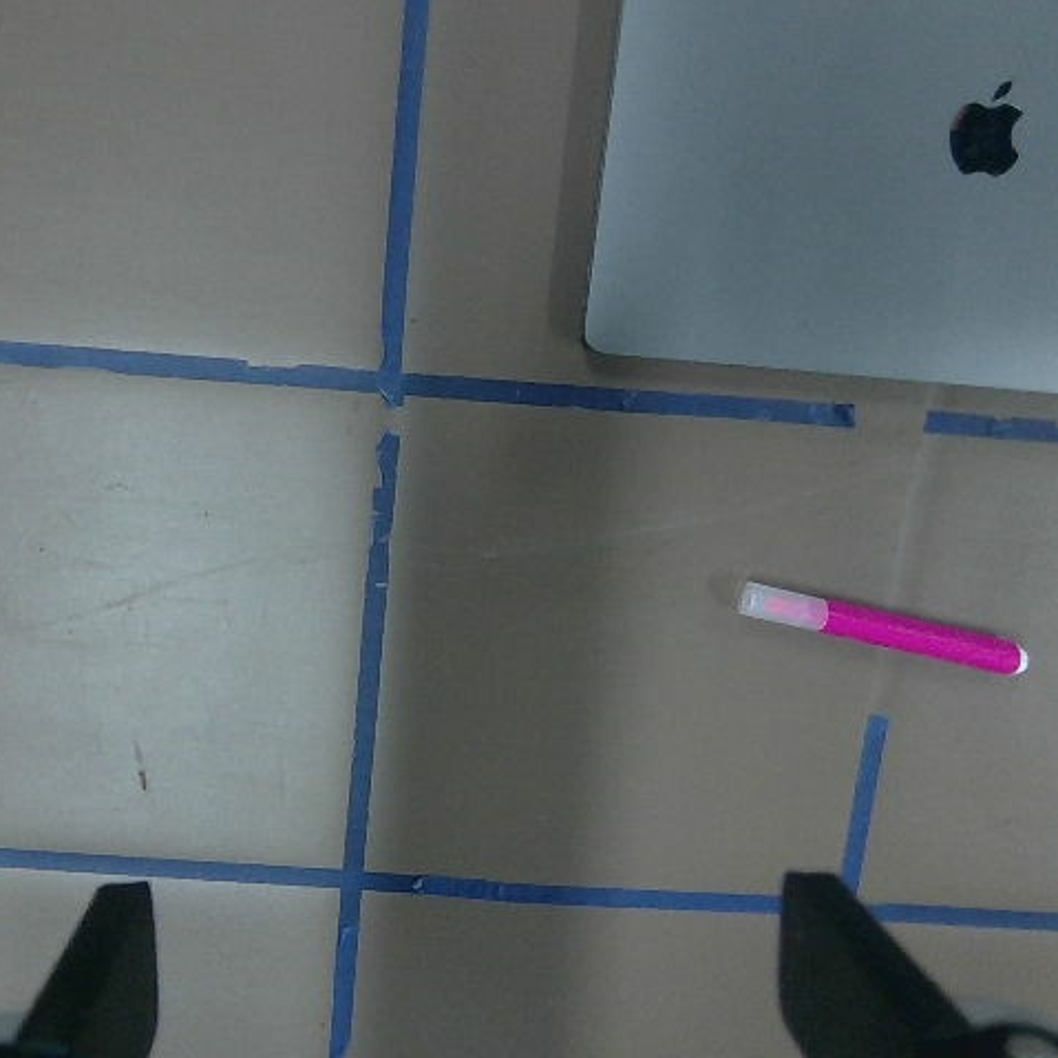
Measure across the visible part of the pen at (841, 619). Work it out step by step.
Physical span ≈ 13.6 cm
Endpoints: (740, 596), (1028, 662)
Apparent span = √((1028 - 740)² + (662 - 596)²) = 295 px
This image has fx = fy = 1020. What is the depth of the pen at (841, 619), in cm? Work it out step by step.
Depth = focal length · physical span / apparent span = 1020 · 13.6 / 295 = 47.0 cm
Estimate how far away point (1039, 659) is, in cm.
47.6
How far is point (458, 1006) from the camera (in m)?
0.510
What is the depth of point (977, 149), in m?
0.421
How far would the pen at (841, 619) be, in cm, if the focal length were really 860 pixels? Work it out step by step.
Depth = focal length · physical span / apparent span = 860 · 13.6 / 295 = 39.6 cm
